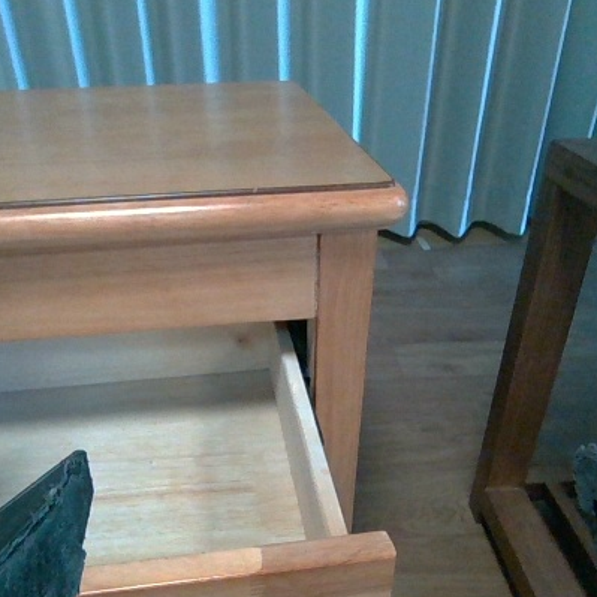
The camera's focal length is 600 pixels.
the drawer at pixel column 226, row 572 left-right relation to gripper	left
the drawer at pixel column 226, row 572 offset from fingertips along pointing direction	3.3 in
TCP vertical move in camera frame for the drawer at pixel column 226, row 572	down
